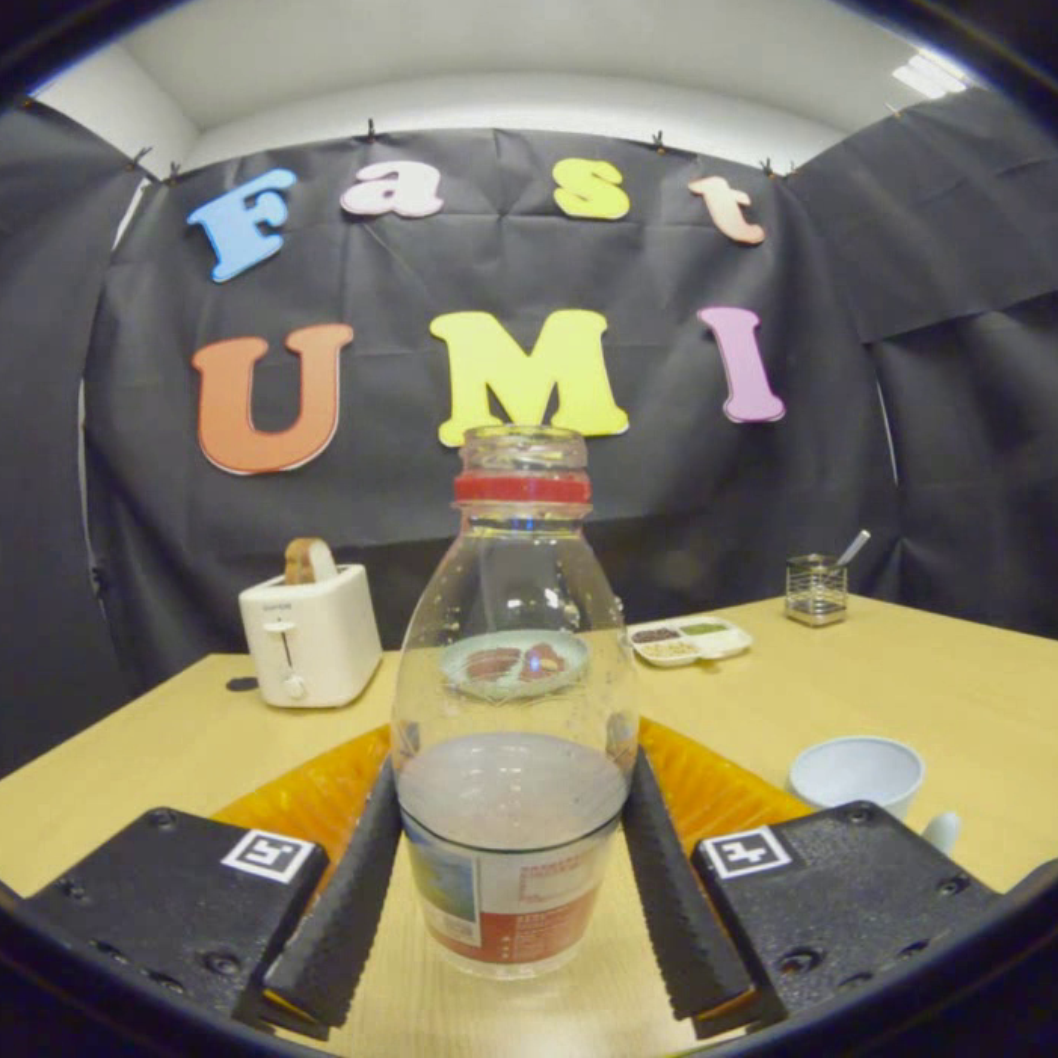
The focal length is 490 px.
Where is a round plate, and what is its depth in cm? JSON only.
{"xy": [506, 663], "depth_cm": 9.4}
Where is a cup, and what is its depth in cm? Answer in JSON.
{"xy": [855, 768], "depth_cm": 17.8}
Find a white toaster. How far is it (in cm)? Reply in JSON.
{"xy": [311, 618], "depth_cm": 48.7}
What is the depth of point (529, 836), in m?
0.087
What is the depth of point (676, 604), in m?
0.872
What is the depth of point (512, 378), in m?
0.831
